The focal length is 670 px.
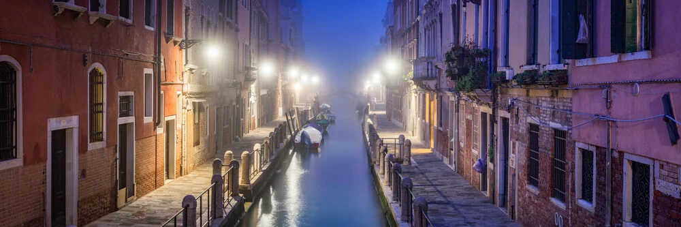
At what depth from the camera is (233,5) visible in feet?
101

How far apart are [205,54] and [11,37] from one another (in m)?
13.4

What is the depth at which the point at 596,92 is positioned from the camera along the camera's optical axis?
9.32 m

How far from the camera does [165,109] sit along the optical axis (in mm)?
18250

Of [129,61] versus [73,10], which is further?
[129,61]

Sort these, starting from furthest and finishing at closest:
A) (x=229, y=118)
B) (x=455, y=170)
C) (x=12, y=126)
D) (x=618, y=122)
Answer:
(x=229, y=118), (x=455, y=170), (x=12, y=126), (x=618, y=122)

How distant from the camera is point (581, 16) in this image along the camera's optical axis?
9.48m

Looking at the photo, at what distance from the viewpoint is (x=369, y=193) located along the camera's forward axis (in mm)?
22188

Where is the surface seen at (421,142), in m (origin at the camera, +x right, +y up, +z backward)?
(3.74, -1.31, -30.72)

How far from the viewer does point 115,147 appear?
14477 millimetres

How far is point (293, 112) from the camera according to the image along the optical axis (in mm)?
58656

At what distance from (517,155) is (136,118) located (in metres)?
8.68

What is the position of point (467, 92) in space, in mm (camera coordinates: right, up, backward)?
(3304, 549, -17391)

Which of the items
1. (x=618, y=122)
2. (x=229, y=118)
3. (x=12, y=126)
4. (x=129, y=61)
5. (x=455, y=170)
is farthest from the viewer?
(x=229, y=118)

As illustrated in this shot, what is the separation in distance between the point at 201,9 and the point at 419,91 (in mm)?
12560

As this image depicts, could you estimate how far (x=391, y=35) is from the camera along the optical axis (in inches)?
2072

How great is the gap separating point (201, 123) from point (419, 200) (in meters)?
12.7

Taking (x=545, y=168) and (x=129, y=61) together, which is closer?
(x=545, y=168)

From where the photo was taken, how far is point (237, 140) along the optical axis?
31547 mm

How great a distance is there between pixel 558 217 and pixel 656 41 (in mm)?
4197

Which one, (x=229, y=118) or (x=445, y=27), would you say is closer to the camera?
(x=445, y=27)

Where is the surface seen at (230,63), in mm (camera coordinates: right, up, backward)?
(-5038, 2309, -30625)

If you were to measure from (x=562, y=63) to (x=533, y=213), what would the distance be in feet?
9.92
